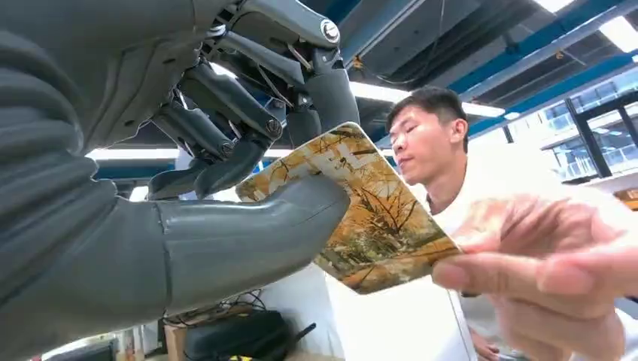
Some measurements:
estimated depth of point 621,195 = 77.8 inches.
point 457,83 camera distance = 147.4 inches.
